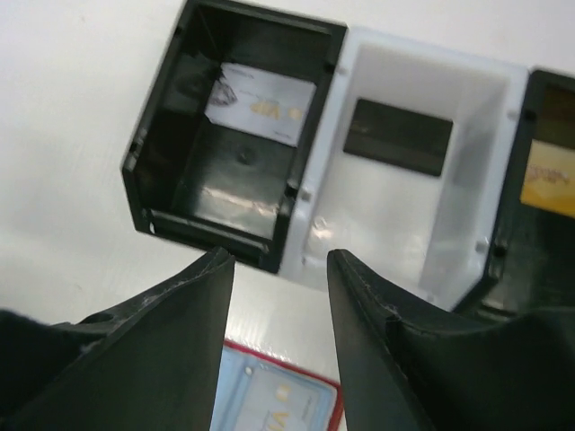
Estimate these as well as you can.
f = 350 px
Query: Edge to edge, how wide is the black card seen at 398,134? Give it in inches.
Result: 2.0 in
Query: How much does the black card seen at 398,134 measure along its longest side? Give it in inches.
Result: 3.4 in
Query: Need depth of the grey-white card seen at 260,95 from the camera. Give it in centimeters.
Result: 31.6 cm
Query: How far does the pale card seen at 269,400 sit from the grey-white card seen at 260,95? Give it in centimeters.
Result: 25.8 cm
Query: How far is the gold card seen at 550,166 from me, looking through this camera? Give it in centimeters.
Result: 29.2 cm
